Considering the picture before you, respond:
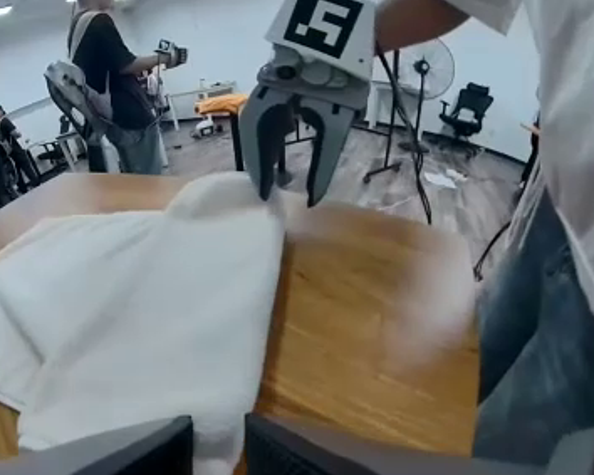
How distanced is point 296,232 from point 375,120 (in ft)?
14.68

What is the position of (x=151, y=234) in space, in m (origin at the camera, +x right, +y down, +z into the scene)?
(-0.155, -0.009, 0.245)

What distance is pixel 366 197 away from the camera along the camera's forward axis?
2.10 metres

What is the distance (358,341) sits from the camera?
0.552ft

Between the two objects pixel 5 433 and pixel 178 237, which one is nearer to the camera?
pixel 5 433

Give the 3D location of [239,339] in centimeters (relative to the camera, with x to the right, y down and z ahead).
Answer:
(-3.3, 6.2, 14.1)

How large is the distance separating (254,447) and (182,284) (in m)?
0.13

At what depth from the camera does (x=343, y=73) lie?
229 mm

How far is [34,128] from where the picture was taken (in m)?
2.89

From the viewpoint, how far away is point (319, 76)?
0.754ft

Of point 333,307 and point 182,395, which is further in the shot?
point 333,307

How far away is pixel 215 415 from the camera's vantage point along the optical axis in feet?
0.34

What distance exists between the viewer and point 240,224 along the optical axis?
244 mm

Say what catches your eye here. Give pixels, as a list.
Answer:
- person [111,66]

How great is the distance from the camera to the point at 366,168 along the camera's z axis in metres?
2.63

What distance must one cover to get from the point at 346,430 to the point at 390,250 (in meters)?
0.18

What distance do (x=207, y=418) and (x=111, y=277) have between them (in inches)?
6.57

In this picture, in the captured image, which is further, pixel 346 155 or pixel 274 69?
pixel 346 155
